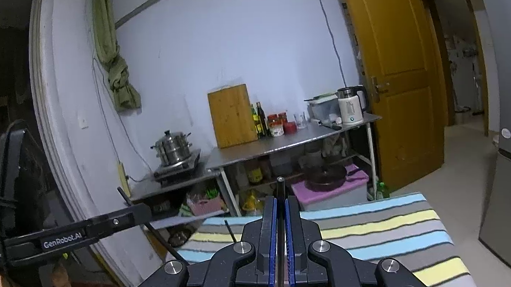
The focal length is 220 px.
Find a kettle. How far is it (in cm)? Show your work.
Position in the image: (348, 101)
Edges: (350, 86), (357, 124)
Size in the image = √((357 - 350)² + (124 - 86)²) = 39 px
True size ≈ 24.7 cm
Depth = focal length · true size / size in the image = 220 · 24.7 / 39 = 139.3 cm
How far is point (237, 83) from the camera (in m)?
1.644
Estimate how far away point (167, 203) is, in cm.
141.7
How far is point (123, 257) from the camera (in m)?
1.031
